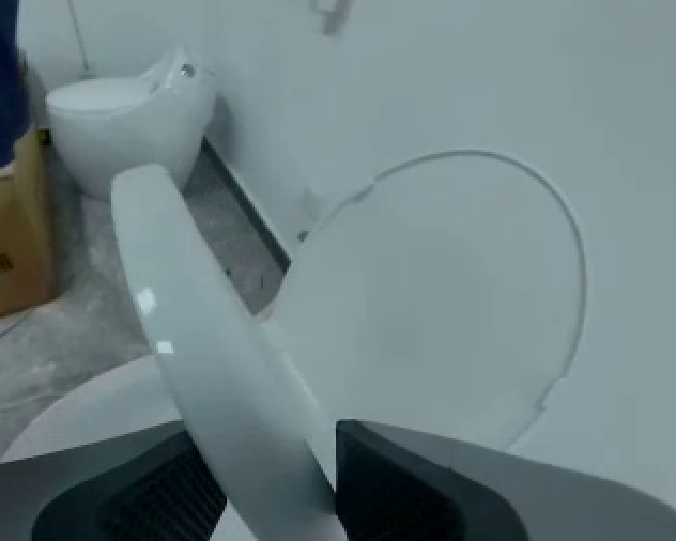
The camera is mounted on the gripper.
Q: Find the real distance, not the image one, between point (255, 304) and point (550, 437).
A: Around 91.3 cm.
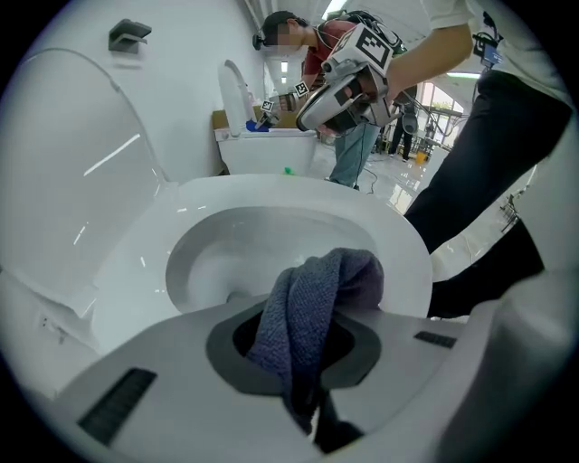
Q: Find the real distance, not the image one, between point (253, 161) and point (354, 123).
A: Around 78.9 cm.
